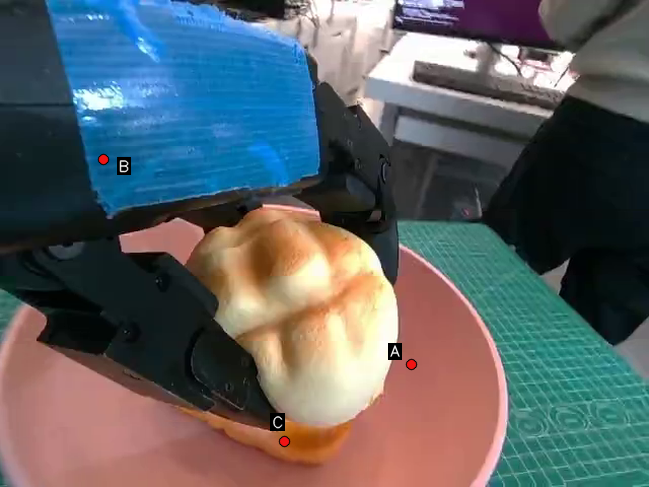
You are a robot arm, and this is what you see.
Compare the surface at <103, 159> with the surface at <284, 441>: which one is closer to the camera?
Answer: It looks like the surface at <103, 159> is nearer.
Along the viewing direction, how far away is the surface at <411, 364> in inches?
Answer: Roughly 8.5 inches.
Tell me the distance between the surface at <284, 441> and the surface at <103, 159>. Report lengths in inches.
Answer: Close to 6.2 inches.
